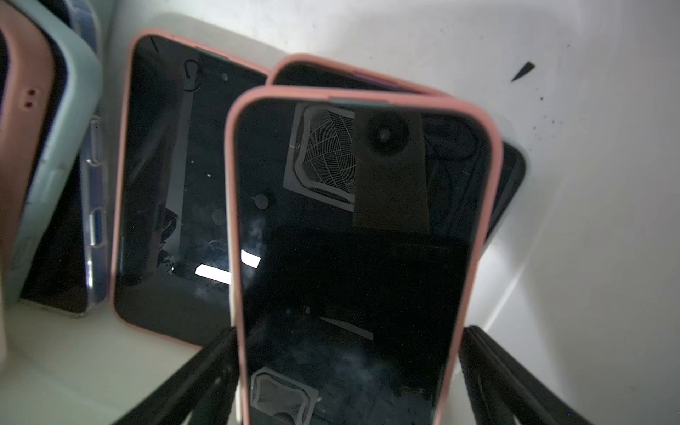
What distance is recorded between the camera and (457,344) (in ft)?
0.282

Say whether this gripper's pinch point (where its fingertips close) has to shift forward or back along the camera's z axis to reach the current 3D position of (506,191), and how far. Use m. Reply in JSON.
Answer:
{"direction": "forward", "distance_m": 0.025}

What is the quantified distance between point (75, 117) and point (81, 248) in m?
0.064

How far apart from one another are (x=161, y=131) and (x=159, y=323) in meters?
0.102

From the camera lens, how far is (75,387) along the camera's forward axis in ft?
0.372

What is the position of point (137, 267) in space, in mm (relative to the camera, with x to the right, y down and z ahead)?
(-116, 31, 133)

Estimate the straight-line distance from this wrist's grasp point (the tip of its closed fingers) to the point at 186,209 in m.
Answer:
0.103

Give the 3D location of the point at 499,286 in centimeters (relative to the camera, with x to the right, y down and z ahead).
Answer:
(8.3, 4.0, 13.0)

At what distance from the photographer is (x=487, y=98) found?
116 mm

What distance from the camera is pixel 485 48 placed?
0.365 feet

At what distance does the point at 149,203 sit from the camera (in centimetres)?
12.5

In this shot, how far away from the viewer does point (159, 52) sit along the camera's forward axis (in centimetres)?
10.8

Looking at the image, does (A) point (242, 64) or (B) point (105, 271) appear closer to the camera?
(A) point (242, 64)

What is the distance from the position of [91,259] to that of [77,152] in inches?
2.07

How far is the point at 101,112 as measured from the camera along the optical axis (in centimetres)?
11.6

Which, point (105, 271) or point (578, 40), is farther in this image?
point (105, 271)

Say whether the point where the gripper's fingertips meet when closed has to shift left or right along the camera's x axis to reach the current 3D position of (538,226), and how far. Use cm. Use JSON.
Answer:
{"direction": "right", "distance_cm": 9.7}

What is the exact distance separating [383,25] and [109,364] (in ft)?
0.686

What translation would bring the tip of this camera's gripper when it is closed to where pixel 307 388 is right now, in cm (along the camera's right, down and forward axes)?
(-1.7, 2.0, 0.5)

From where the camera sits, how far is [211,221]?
0.417 feet

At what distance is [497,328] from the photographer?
0.124 meters

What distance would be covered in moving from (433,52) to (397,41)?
0.018 metres

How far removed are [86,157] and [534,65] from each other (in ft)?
0.695

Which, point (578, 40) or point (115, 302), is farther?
point (115, 302)

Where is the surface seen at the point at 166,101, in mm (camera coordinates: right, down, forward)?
(-86, -47, 113)
